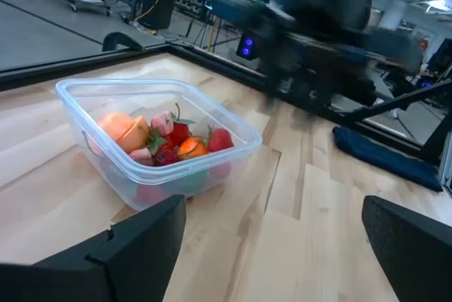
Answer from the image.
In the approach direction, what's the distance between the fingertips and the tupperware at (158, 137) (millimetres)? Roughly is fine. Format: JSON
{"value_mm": 215}

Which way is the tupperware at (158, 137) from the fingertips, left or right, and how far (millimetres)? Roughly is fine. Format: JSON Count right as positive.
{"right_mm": -117}

